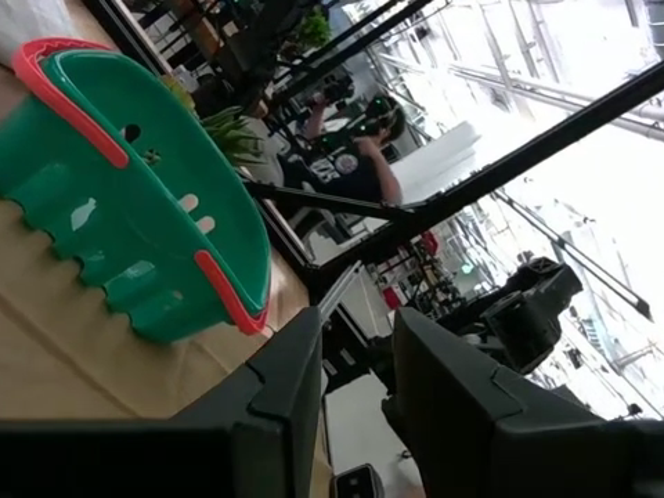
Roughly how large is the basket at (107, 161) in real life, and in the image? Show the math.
Actual span ≈ 20.5 cm
Opposite edges: (30, 91), (263, 323)
Apparent span = √((263 - 30)² + (323 - 91)²) = 329 px
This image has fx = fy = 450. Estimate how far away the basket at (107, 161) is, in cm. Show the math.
Distance from the camera = focal length × actual span / apparent span = 450 × 20.5 / 329 = 28.0 cm
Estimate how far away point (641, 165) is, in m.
3.24
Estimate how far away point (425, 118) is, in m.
4.47
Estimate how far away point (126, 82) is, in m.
0.37
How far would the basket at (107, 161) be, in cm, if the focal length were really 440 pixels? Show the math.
Distance from the camera = focal length × actual span / apparent span = 440 × 20.5 / 329 = 27.4 cm
